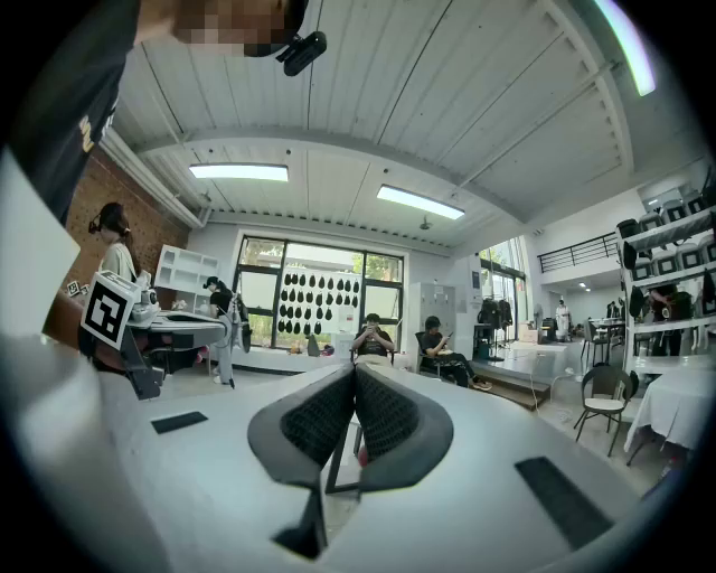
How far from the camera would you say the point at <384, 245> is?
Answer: ~3496 millimeters
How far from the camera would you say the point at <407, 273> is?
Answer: ~3557 millimeters
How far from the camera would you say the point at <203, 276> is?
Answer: ~2287 millimeters
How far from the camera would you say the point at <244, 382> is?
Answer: ~2060 millimeters
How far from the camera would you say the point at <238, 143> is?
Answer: ~1190 millimeters
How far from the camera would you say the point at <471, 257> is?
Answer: ~4016 millimeters
